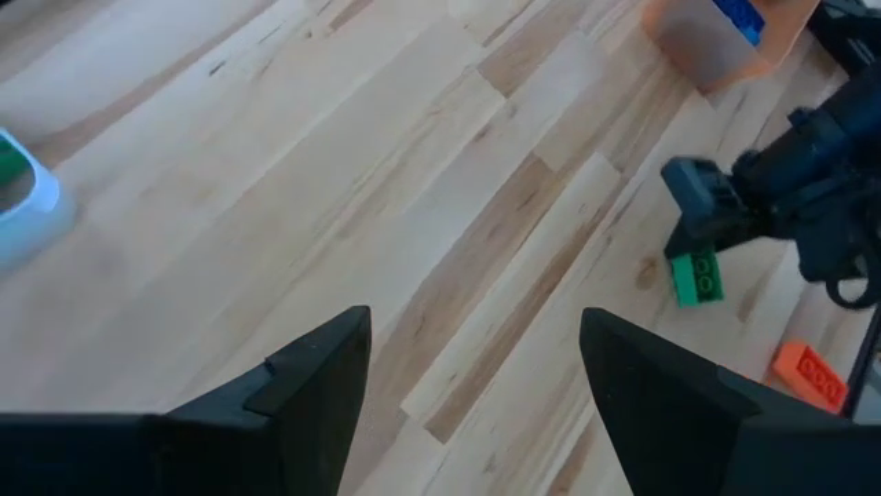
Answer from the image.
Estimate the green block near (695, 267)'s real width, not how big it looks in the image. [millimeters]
The green block near (695, 267): about 38 mm.

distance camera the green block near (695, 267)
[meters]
I'd estimate 0.396 m.

